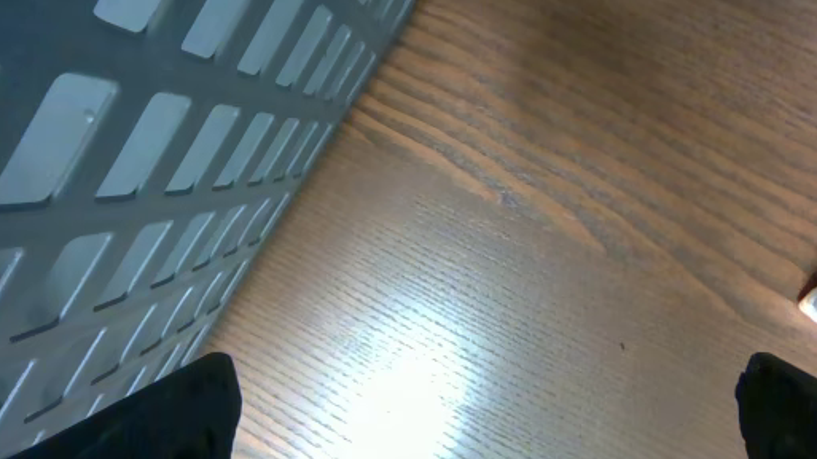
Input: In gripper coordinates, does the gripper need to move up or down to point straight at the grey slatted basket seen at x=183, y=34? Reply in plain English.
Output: To aim directly at the grey slatted basket seen at x=183, y=34, the end effector must shift, in its own frame, up.
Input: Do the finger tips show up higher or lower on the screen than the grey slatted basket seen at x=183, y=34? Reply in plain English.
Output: The finger tips are lower in the photo.
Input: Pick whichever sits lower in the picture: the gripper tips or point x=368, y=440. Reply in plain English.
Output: In the picture, point x=368, y=440 appears lower than the gripper tips.
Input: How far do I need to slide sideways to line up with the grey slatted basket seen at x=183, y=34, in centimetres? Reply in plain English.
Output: The left/right gap between the gripper fingers and the grey slatted basket seen at x=183, y=34 measures 6.7 centimetres left.
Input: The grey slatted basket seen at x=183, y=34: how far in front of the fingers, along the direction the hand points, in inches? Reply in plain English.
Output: Along the tool axis, the grey slatted basket seen at x=183, y=34 sits beyond the tool tip by 1.9 inches.
